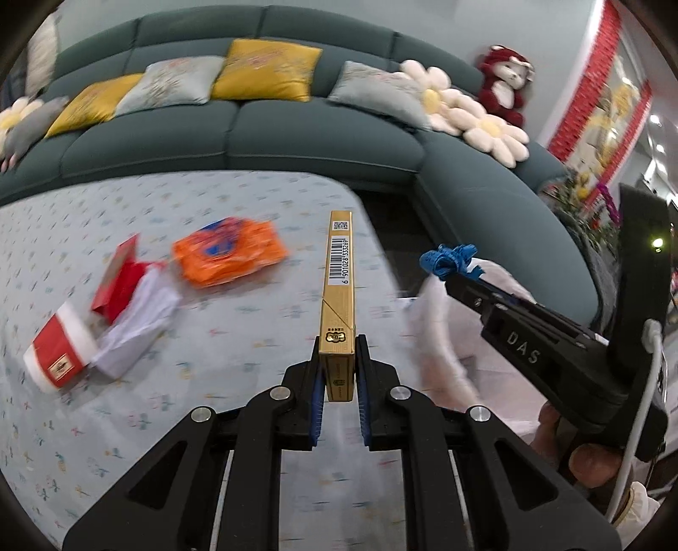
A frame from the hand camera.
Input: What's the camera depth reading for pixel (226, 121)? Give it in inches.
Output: 27.4
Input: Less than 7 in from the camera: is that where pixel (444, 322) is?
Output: no
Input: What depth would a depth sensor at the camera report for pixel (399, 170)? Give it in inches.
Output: 34.9
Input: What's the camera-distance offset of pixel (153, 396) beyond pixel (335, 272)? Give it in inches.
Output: 2.0
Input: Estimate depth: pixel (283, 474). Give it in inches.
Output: 6.3
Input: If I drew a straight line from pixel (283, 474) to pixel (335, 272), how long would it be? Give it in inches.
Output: 6.8
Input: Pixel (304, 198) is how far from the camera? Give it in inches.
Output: 15.4
